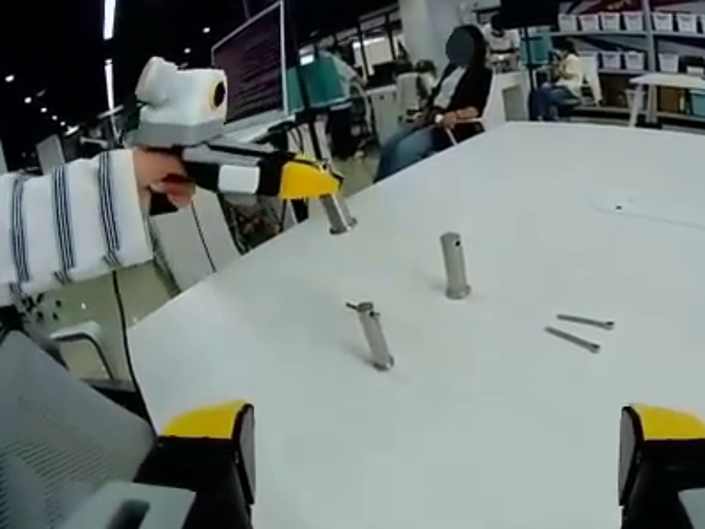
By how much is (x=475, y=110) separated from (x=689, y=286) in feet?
6.92

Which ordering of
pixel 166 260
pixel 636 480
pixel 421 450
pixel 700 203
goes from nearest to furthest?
pixel 636 480 < pixel 421 450 < pixel 700 203 < pixel 166 260

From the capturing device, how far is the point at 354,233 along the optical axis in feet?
1.88

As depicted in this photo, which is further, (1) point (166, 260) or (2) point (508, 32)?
(2) point (508, 32)

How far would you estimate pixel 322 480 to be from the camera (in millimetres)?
229

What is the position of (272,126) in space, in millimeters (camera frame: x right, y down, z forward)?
(-153, -248, 652)

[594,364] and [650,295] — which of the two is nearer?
[594,364]

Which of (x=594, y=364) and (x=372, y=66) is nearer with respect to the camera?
(x=594, y=364)

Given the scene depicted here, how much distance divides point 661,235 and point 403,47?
637.4 cm

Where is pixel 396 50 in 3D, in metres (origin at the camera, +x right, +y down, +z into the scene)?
(0.622, -3.541, 5.509)

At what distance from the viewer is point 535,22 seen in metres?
2.92

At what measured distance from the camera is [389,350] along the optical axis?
1.076 ft

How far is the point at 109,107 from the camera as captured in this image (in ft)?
13.97

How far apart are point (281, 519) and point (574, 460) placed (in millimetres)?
192

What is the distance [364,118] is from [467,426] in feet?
15.55

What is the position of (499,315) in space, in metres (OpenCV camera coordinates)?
(0.134, 0.048, 0.325)

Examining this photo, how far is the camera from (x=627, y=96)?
3.64 metres

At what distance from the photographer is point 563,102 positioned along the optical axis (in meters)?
3.30

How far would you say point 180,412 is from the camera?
1.049ft

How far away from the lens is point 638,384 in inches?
8.08

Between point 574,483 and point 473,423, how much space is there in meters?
0.08

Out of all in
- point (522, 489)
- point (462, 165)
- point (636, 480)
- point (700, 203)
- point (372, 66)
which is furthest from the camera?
point (372, 66)

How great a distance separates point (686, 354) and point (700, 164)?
0.56 m
